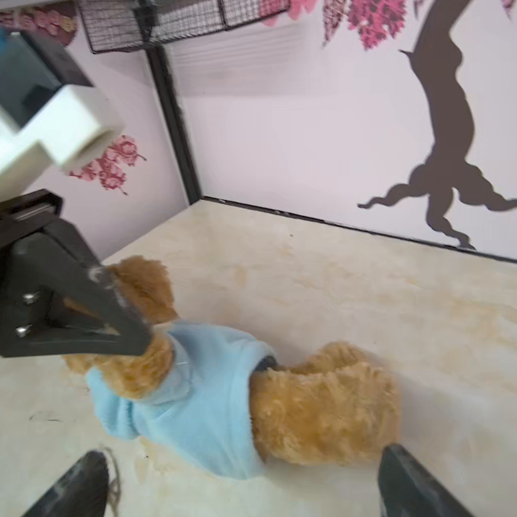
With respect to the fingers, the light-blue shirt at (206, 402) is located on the left.
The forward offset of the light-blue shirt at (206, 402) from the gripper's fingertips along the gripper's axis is 11.4 cm.
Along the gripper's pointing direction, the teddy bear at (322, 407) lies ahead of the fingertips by 10.8 cm.
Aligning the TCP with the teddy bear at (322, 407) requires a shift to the right.
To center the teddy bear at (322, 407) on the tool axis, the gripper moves 5.8 cm to the right and 9.9 cm down.
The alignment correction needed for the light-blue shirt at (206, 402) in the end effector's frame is 2.2 cm to the left and 10.0 cm down.
